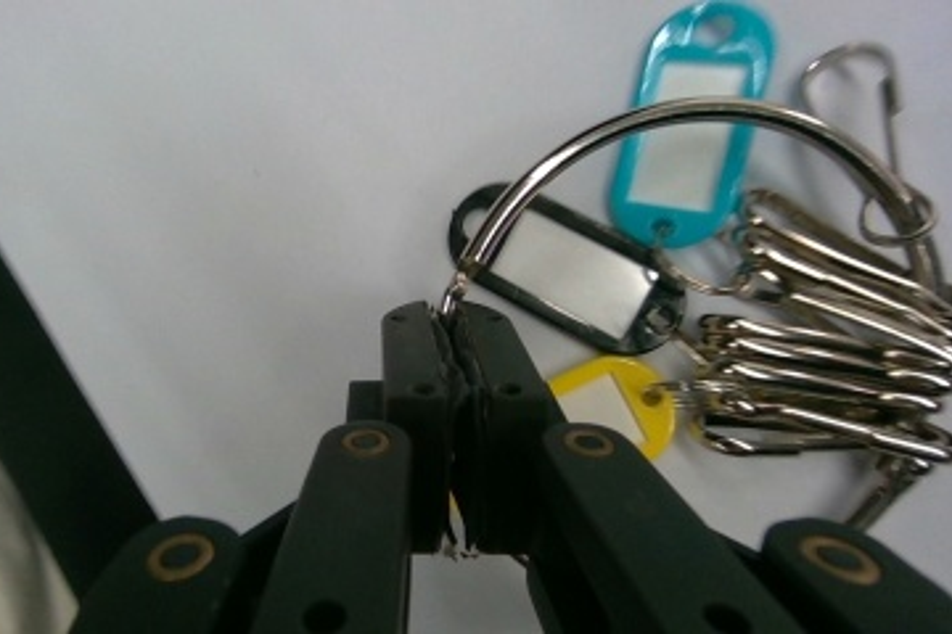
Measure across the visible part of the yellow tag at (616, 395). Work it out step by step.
Physical span ≈ 2.2 cm
Endpoints: (564, 369), (675, 425)
Span in pixels = √((675 - 564)² + (425 - 369)²) = 124 px
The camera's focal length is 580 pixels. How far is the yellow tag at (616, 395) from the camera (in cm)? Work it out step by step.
Depth = focal length × physical span / span in pixels = 580 × 2.2 / 124 = 10.3 cm
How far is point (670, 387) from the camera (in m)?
0.106
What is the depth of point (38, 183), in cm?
14.2
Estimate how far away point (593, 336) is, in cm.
11.1
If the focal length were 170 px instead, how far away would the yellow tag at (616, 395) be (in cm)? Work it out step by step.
Depth = focal length × physical span / span in pixels = 170 × 2.2 / 124 = 3.0 cm
